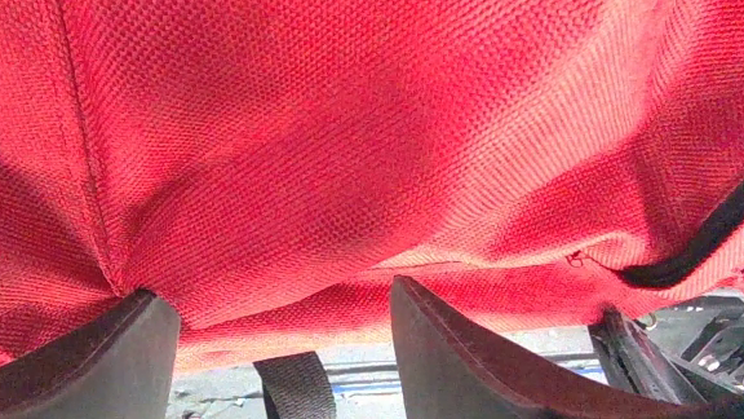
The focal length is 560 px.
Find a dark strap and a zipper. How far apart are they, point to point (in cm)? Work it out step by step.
Dark strap: at (299, 400), depth ≈ 22.2 cm
Zipper: at (660, 274), depth ≈ 16.7 cm
Offset across the image ≈ 12.3 cm
Depth offset = 22.2 - 16.7 = 5.5 cm
Straight-line distance = sqrt(offset across the image^2 + depth offset^2) = sqrt(12.3^2 + 5.5^2) = 13.5 cm
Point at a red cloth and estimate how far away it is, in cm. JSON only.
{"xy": [246, 104], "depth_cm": 11.2}
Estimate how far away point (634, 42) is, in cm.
12.0
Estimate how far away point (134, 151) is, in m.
0.117
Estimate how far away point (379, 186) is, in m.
0.122
